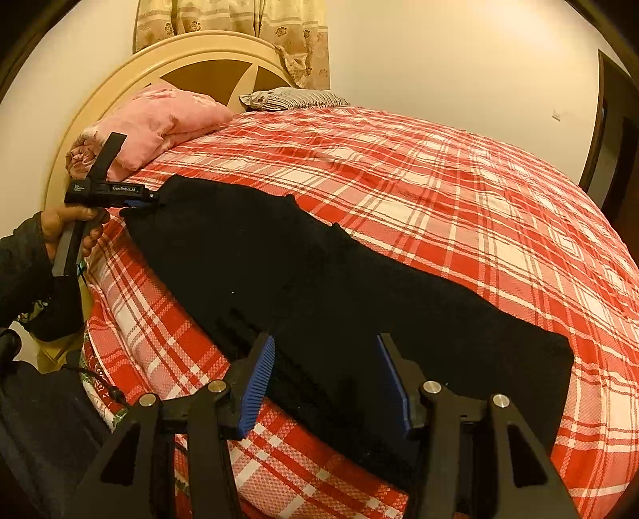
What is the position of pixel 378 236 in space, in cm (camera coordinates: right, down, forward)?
(6.2, -4.2, 26.3)

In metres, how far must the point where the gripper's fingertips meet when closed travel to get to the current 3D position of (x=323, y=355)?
0.033

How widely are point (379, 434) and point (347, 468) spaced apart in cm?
3.0

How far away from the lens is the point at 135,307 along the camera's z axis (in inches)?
8.30

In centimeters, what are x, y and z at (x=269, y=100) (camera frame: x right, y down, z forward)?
(-27.7, -91.9, 103.3)

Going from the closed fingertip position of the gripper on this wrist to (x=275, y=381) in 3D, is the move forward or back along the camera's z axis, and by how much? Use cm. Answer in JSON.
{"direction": "forward", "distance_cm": 2.4}

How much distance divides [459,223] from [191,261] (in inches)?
12.95

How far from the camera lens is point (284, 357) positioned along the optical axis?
0.524 feet

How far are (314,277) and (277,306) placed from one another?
3.9 cm

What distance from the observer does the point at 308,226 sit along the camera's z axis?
0.778 feet

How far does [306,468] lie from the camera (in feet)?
0.381

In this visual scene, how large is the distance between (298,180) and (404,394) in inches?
13.62

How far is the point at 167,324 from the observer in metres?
0.193

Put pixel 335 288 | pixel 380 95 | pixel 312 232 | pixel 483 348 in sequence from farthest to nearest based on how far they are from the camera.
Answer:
1. pixel 380 95
2. pixel 312 232
3. pixel 335 288
4. pixel 483 348

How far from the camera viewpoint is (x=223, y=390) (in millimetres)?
73

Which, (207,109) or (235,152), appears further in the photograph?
(207,109)

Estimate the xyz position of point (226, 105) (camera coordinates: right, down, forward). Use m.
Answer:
(-0.513, -0.913, 1.015)

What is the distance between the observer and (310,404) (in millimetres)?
141

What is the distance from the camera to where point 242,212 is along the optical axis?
0.261m

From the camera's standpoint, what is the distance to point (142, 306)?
210mm

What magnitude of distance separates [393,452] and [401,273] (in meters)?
0.135

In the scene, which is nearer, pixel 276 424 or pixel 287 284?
pixel 276 424

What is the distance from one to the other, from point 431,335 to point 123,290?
329mm

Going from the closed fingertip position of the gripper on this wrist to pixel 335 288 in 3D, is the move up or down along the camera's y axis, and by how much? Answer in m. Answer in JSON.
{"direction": "up", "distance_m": 0.026}

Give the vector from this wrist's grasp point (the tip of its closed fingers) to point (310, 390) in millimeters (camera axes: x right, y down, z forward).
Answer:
(-8, 38, 16)

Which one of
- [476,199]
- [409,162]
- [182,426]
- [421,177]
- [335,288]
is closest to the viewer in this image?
[182,426]

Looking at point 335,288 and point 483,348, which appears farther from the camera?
point 335,288
